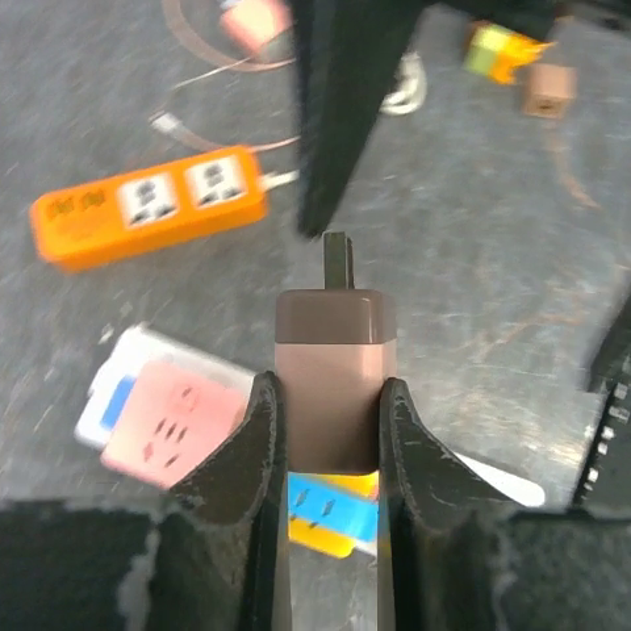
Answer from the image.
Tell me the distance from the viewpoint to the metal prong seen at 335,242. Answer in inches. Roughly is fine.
6 in

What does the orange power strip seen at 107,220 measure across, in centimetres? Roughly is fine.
6 cm

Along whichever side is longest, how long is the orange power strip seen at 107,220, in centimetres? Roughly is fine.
16 cm

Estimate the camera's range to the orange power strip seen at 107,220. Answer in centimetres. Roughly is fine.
40 cm

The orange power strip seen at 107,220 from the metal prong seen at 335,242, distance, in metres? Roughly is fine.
0.30 m

